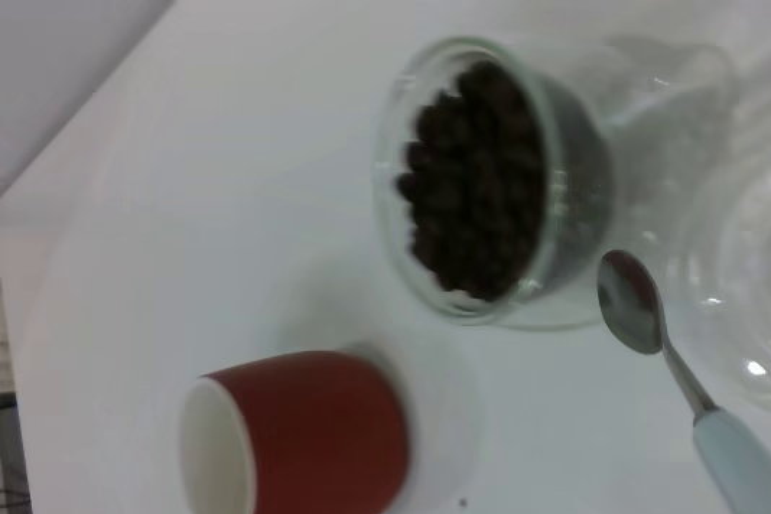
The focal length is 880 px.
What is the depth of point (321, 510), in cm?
40.8
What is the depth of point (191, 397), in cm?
42.7
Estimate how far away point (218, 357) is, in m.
0.583
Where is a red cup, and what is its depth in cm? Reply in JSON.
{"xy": [293, 441], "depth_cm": 39.0}
